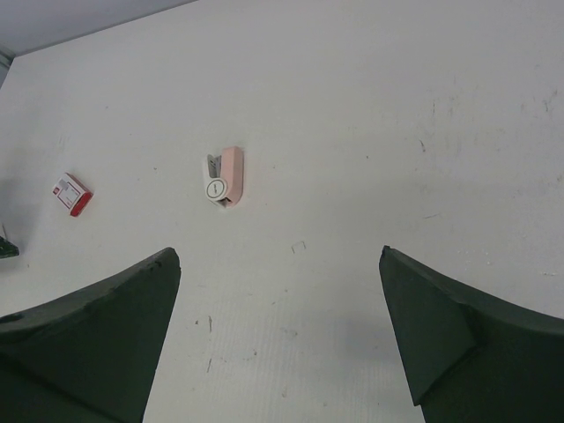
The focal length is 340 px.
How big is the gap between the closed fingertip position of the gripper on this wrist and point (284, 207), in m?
0.20

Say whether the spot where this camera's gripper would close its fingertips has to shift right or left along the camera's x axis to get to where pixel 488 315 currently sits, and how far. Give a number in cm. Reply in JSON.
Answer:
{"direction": "right", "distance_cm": 4.8}

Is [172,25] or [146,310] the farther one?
[172,25]

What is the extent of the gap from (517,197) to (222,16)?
44.3 centimetres

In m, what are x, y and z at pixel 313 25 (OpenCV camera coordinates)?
(0.036, -0.230, 0.414)

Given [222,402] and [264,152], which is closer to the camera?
[222,402]

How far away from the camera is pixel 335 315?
295mm

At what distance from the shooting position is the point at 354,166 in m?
0.33

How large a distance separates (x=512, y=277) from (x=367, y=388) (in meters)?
0.14

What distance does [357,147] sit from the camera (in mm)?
338

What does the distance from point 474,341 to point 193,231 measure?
33.9 centimetres

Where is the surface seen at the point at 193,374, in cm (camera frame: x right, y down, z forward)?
(-8.6, 15.5, 32.7)

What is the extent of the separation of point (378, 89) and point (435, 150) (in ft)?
0.30

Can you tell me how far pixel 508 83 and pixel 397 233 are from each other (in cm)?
16.7

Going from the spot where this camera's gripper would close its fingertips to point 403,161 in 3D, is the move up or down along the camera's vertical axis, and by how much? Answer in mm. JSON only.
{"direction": "up", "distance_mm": 66}

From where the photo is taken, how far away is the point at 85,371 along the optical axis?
78mm

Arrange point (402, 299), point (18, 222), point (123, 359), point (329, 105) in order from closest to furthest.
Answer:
point (123, 359), point (402, 299), point (329, 105), point (18, 222)

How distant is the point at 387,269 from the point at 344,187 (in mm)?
196

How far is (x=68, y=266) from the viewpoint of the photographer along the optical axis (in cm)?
44.4

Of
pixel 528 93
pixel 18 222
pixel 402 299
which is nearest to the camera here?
pixel 402 299

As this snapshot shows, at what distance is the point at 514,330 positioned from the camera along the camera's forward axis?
6.4 centimetres

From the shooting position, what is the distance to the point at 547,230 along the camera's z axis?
25.5cm

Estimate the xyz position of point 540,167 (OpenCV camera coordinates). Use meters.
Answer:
(0.205, -0.037, 0.270)

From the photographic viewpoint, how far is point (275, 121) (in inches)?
15.29

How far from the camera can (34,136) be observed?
1.917 ft

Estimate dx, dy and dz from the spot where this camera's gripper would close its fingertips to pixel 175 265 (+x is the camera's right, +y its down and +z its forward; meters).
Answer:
(-0.044, 0.004, -0.006)

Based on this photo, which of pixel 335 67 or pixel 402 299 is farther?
pixel 335 67
